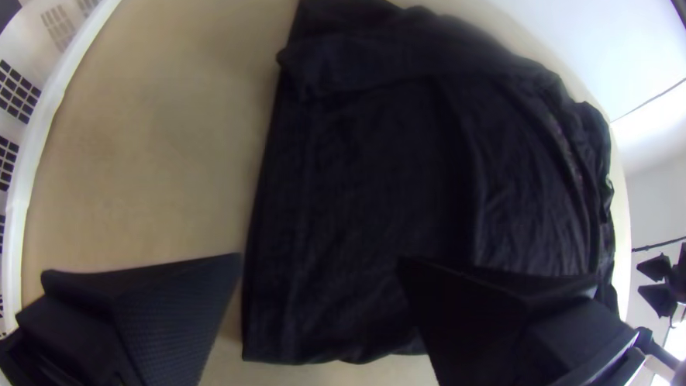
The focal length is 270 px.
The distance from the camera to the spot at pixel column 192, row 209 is 0.148 metres.
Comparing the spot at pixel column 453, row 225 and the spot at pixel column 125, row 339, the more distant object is the spot at pixel column 453, row 225.
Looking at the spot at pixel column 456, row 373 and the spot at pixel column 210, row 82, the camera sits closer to the spot at pixel column 456, row 373.
